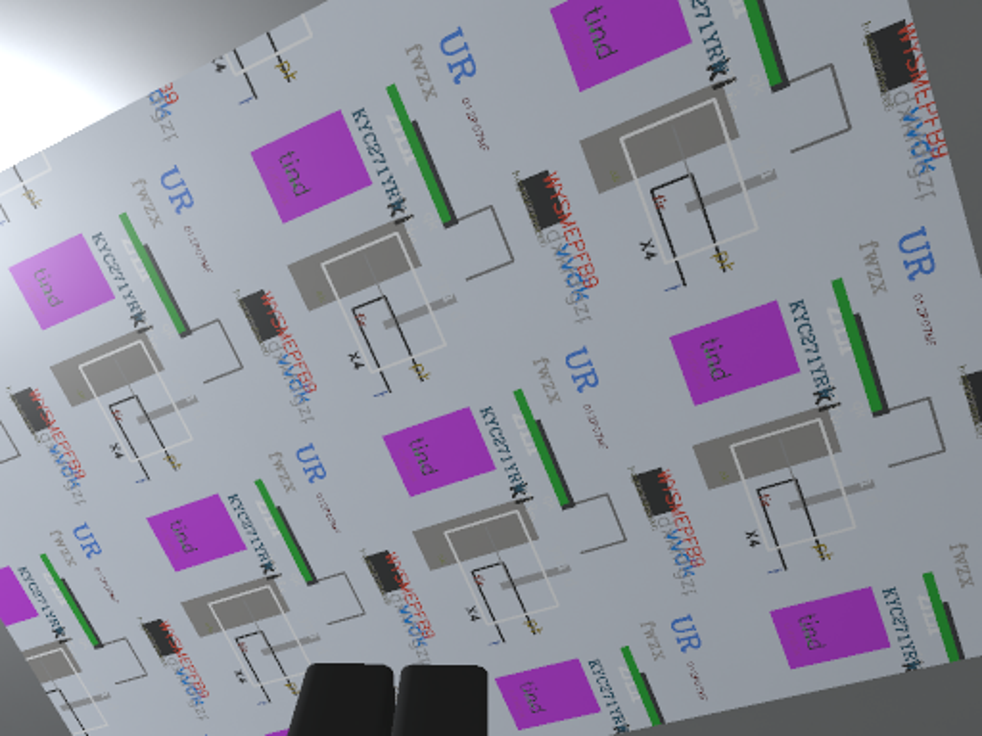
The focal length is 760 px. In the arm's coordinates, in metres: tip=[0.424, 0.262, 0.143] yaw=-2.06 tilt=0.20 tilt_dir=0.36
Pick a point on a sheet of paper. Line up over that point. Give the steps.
Sheet of paper: at (495, 368)
Going straight down, the gripper lands at: (524, 380)
Gap right in the image ~ -0.007 m
Gap up in the image ~ 0.002 m
Image right, in the arm's axes = (cos(yaw), sin(yaw)) = (cos(-2.06), sin(-2.06)) = (-0.470, -0.883)
Image up, in the arm's axes = (-sin(yaw), cos(yaw)) = (0.883, -0.470)
Move = gap right * image right + gap up * image up = -0.007 * (-0.470, -0.883) + 0.002 * (0.883, -0.470) = (0.005, 0.005) m
Target = tip + move = (0.424, 0.262) + (0.005, 0.005) = (0.429, 0.267) m
Length of the move = sqrt(0.005**2 + 0.005**2) = 0.007 m
Lined up to begin with (within 0.02 m)? 0.007 < 0.02, so yes
